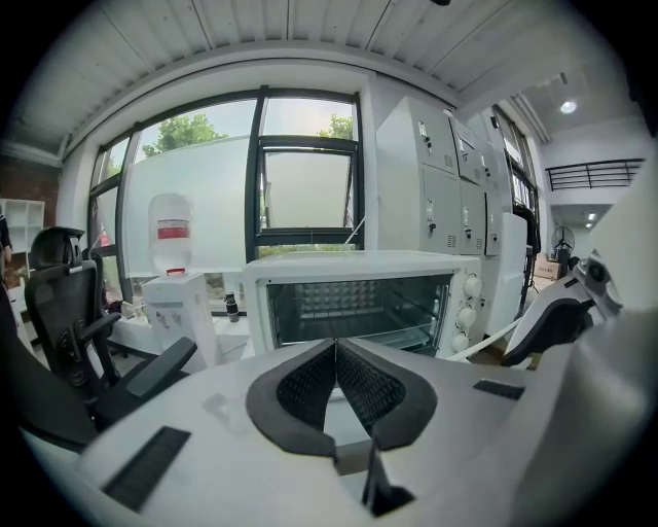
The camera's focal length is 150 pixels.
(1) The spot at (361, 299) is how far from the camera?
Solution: 48.3 centimetres
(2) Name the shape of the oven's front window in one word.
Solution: Rectangular
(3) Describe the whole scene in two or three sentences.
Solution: A gripper with dark, textured fingers points toward a white toaster oven in a bright indoor room. Behind it are large dark-framed windows, a water dispenser with a big bottle, and pale lockers. A black office chair stands on the left, under a white ridged ceiling.
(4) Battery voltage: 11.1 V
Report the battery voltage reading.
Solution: 11.1 V
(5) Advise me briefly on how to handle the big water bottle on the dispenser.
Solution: Lift it upright with both hands.
